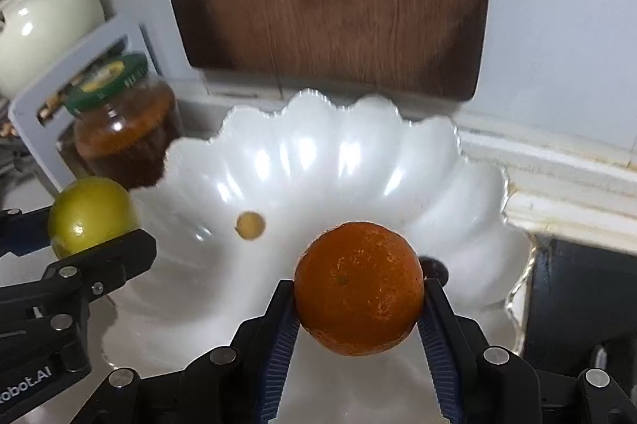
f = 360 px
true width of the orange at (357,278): 4.1 centimetres.
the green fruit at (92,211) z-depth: 11.4 centimetres.
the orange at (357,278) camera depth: 10.2 centimetres.
